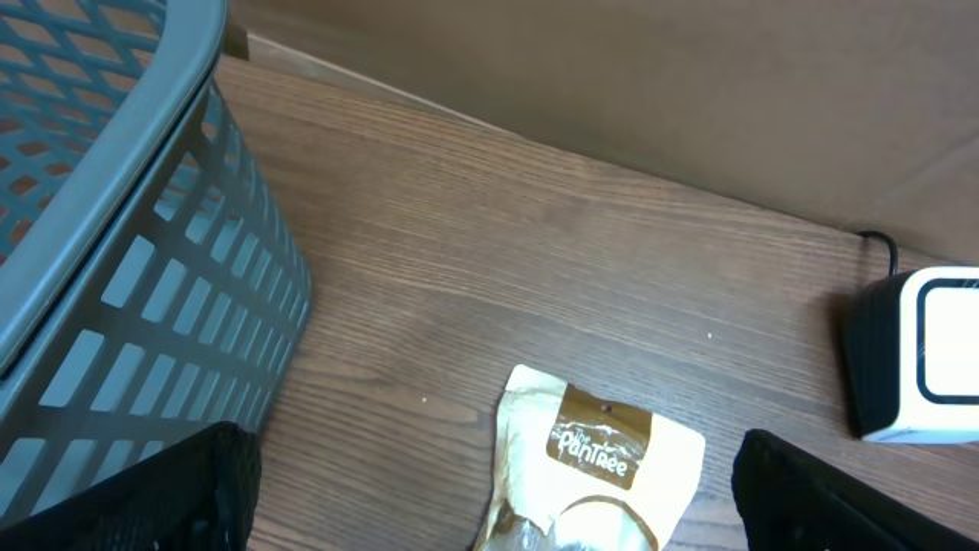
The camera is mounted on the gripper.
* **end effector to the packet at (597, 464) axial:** 192 mm
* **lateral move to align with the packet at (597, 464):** right: 77 mm
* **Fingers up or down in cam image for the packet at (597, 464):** down
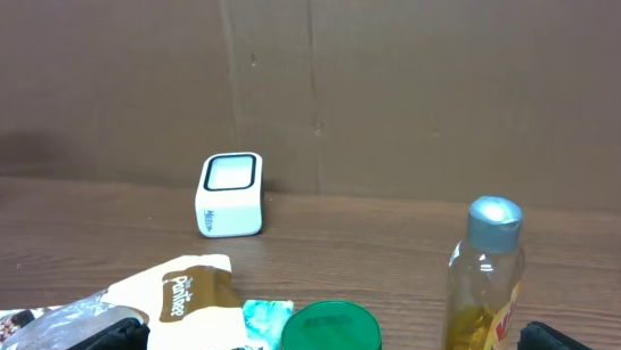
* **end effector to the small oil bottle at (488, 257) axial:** 117 mm
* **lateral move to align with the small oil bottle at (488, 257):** right: 87 mm
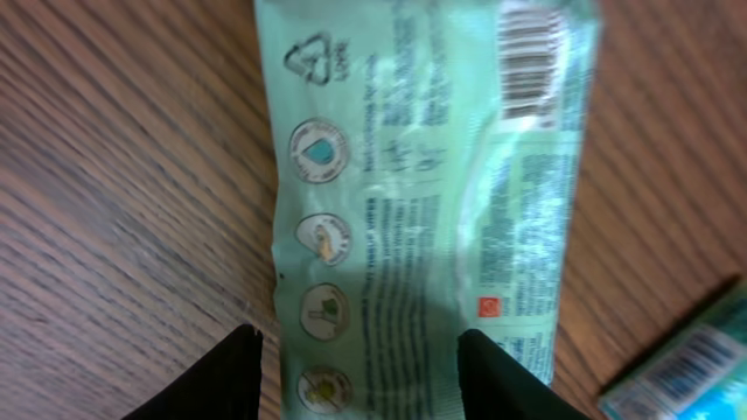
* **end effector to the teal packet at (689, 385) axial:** 20 mm
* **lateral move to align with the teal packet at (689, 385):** right: 109 mm
